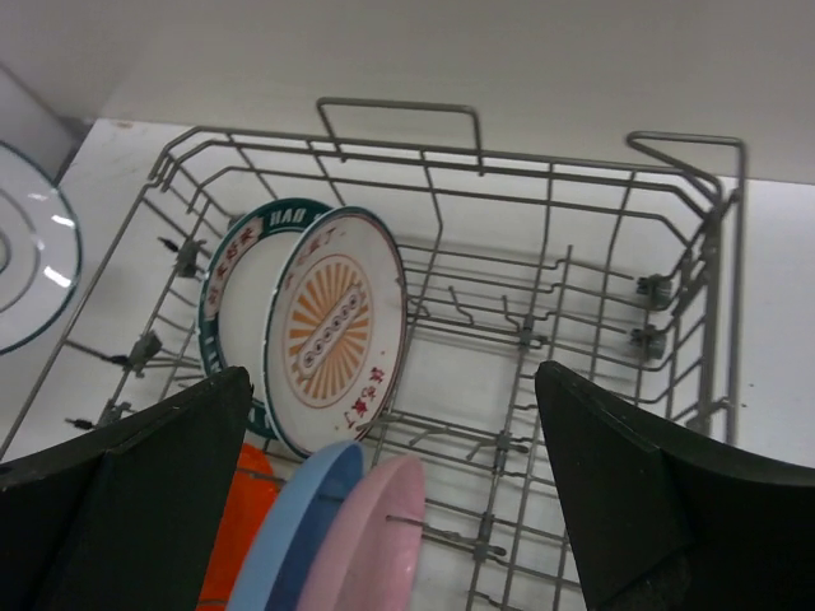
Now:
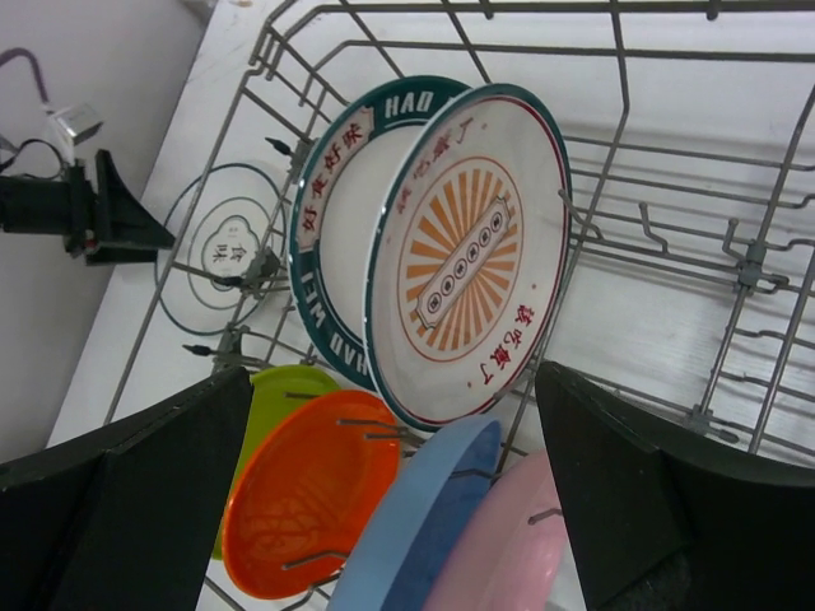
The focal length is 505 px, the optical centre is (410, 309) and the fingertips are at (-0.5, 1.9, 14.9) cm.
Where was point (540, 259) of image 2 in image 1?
[386, 331]
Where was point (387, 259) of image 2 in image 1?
[277, 322]
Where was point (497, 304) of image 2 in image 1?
[355, 365]
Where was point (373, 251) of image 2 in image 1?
[269, 315]
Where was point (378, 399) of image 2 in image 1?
[259, 448]
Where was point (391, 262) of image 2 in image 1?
[279, 325]
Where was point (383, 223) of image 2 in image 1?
[277, 296]
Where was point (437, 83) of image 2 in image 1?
[308, 203]
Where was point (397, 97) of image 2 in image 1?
[280, 211]
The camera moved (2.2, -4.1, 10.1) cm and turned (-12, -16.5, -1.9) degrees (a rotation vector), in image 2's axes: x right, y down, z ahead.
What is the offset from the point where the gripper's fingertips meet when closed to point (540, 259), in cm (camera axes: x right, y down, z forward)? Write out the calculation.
Same point in image 1: (386, 331)
Lens distortion: small
With the camera's turn undone = (386, 331) rotated by (12, 16.5, 1.9) degrees = (536, 224)
Disparity in y = 224 - 259 = -35 px
Pixels from centre = 224 - 309 = -85 px
Depth = (focal length * move down - pixels from centre * move ahead) / disparity = (505 * (-4.1) - (-85) * 10.1) / (-35) = (-2070.5 - (-858.5)) / (-35) = -1212 / (-35) = 34.6 cm
Right of the camera = (x - centre x) * depth / focal length = (540 - 410) * 34.6 / 505 = 8.9 cm
Down from the camera = (y - centre y) * depth / focal length = (259 - 309) * 34.6 / 505 = -3.4 cm
Offset = (right, down, depth) - fingertips = (8.9, -3.4, 34.6) - (-0.5, 1.9, 14.9) = (9.4, -5.3, 19.7) cm
Between the fingers? no
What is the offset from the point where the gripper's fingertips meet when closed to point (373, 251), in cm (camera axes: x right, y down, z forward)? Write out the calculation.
Same point in image 1: (269, 315)
Lens distortion: small
With the camera's turn undone = (269, 315) rotated by (12, 16.5, 1.9) degrees = (419, 207)
Disparity in x = 419 - 373 = 46 px
Pixels from centre = 419 - 410 = 9 px
Depth = (focal length * move right - pixels from centre * move ahead) / disparity = (505 * 2.2 - 9 * 10.1) / 46 = (1111 - 90.9) / 46 = 1020.1 / 46 = 22.2 cm
Right of the camera = (x - centre x) * depth / focal length = (373 - 410) * 22.2 / 505 = -1.6 cm
Down from the camera = (y - centre y) * depth / focal length = (251 - 309) * 22.2 / 505 = -2.5 cm
Offset = (right, down, depth) - fingertips = (-1.6, -2.5, 22.2) - (-0.5, 1.9, 14.9) = (-1.1, -4.4, 7.3) cm
Between the fingers? no
